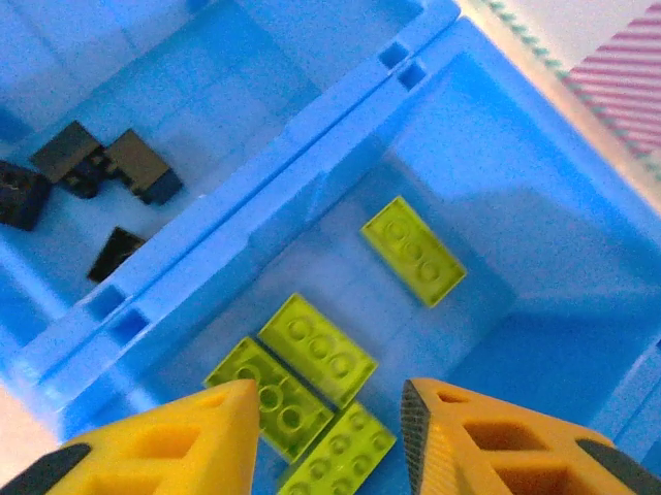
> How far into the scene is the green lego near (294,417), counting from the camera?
~21.5 centimetres
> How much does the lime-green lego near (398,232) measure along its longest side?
~6.4 centimetres
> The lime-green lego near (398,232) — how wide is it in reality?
~3.4 centimetres
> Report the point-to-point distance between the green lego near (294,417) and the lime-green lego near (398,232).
~12.3 centimetres
